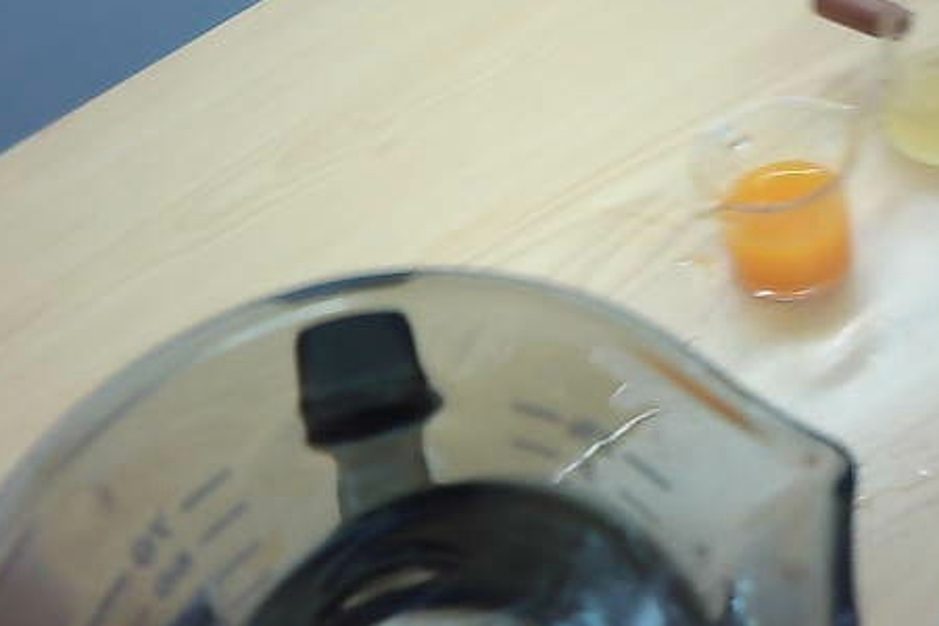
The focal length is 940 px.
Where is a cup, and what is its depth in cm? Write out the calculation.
Location: (773, 163)
Edges: (712, 195), (846, 200)
Span in the image = √((846 - 712)² + (200 - 195)²) = 134 px
Real span ≈ 5.2 cm
Distance = focal length × real span / span in the image = 940 × 5.2 / 134 = 36.5 cm
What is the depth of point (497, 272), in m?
0.44
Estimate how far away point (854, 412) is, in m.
0.34
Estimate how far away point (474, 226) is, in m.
0.47
